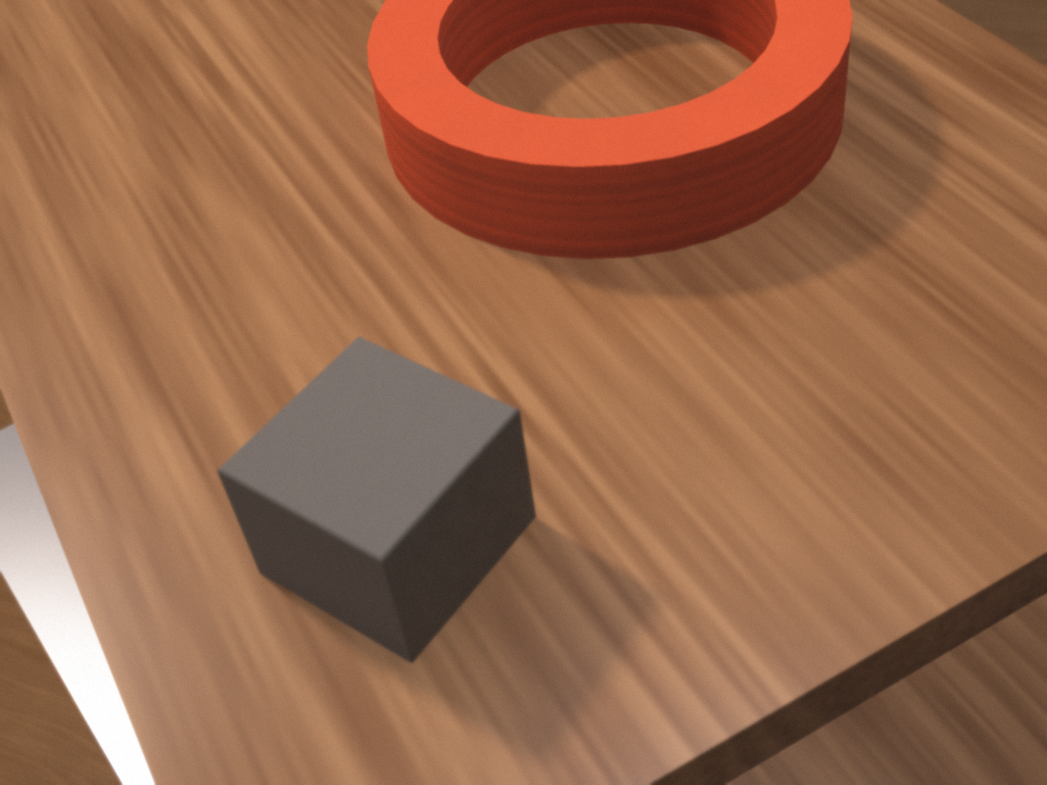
**Is it the case that the surface at <140, 216> lies farther from the camera than the surface at <376, 453>? True or false?**
True.

**Of the surface at <666, 90> and the surface at <612, 552>, which has the smaller depth?**
The surface at <612, 552>.

**How much distance separates the camera from the block located at <383, 494> (cm)? Round it.**
20 cm.

**camera distance: the surface at <981, 667> less than the surface at <112, 661>? True or false?**
False.

